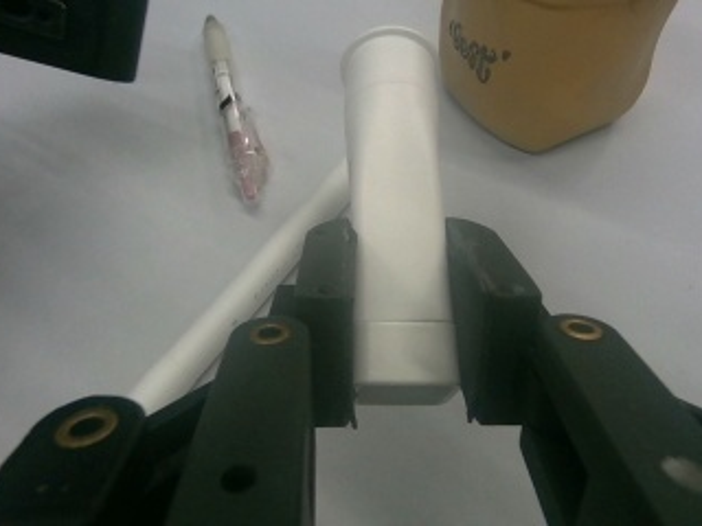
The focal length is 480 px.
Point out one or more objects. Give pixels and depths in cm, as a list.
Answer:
- white plastic tube [398, 207]: 8.9 cm

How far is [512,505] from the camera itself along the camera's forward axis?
11.6 cm

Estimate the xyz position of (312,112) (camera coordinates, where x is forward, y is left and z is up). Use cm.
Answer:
(21.6, 1.7, 6.8)

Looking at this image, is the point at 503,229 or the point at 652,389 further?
the point at 503,229

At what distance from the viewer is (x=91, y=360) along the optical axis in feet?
0.50

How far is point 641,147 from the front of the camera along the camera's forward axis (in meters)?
0.18

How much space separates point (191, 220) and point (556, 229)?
134 mm

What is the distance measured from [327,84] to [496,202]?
10.5 centimetres

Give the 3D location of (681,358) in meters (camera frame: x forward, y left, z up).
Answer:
(0.133, -0.095, -0.027)

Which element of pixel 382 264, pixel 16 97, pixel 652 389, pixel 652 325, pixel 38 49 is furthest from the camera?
pixel 16 97

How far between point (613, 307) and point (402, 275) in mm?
95

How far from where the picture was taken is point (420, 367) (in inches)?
3.08

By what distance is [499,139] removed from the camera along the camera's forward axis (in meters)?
0.19

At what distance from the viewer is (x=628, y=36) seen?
0.483 feet

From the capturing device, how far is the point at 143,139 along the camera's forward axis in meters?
0.22

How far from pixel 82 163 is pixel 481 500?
0.675 ft

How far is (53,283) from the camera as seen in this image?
0.569 feet

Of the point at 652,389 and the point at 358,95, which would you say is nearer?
the point at 652,389
